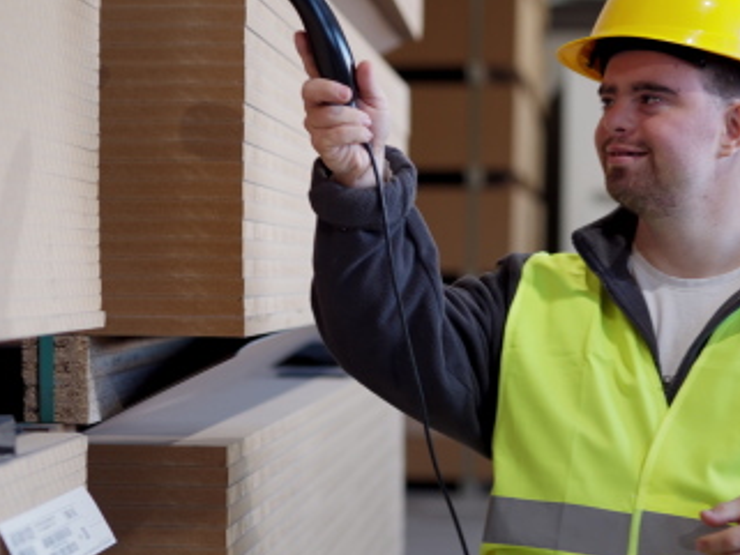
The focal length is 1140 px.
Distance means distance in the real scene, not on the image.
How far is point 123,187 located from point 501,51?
4591mm

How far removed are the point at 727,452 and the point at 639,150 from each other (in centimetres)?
51

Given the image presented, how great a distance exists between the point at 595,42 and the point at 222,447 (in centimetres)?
102

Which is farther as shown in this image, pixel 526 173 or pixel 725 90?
pixel 526 173

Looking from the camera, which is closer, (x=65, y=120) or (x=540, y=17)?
(x=65, y=120)

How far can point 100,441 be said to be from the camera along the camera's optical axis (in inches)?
62.9

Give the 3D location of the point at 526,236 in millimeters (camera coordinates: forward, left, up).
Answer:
(6590, -909, 240)

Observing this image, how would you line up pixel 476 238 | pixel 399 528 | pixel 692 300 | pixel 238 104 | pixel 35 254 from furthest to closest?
1. pixel 476 238
2. pixel 399 528
3. pixel 692 300
4. pixel 238 104
5. pixel 35 254

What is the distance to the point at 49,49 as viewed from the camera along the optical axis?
112 cm

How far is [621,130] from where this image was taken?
1841mm

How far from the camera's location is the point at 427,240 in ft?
5.61

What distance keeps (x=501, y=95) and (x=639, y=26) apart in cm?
401

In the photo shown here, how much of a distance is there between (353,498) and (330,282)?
1.13 metres

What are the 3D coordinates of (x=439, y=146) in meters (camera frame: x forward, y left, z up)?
(5.84, -0.35, 0.67)

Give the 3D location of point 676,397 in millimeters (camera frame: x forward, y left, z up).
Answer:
(1683, -455, -178)

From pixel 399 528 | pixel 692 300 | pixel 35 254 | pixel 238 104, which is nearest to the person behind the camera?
pixel 35 254

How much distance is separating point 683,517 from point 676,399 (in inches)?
6.8

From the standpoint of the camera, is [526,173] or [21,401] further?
[526,173]

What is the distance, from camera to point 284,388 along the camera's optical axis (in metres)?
2.42

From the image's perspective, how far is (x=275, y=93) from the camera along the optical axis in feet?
5.34

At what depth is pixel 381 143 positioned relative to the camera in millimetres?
1546

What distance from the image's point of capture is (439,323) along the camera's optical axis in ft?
5.67

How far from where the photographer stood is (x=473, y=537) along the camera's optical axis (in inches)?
193
